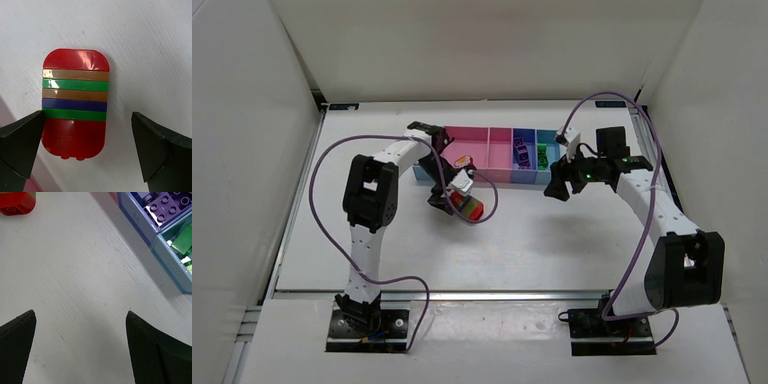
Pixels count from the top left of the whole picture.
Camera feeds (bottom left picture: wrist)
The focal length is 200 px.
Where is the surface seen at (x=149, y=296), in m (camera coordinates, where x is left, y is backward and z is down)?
(-0.072, -0.276, 0.011)

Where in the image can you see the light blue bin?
(176,271)

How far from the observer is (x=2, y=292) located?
12.28 inches

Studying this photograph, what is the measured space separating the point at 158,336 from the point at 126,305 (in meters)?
0.185

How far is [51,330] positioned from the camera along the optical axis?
297 mm

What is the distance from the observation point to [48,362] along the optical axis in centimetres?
29.7

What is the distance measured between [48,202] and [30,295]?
143 mm

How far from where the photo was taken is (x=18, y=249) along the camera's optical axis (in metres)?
0.309

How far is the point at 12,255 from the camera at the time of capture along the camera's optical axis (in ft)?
1.019

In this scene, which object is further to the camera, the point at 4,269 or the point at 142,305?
the point at 4,269

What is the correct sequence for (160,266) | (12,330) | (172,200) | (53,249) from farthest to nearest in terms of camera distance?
(53,249), (160,266), (172,200), (12,330)

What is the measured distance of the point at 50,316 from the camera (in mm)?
298

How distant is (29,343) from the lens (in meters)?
0.132

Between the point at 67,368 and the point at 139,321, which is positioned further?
the point at 67,368

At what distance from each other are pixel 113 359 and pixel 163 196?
22.1 cm

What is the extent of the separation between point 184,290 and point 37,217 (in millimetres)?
234

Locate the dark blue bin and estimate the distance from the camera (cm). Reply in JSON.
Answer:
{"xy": [134, 210], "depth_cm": 22.3}

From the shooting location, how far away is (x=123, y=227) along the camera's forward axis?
0.932 ft

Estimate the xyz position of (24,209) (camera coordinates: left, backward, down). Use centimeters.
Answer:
(10.6, -29.5, -11.5)
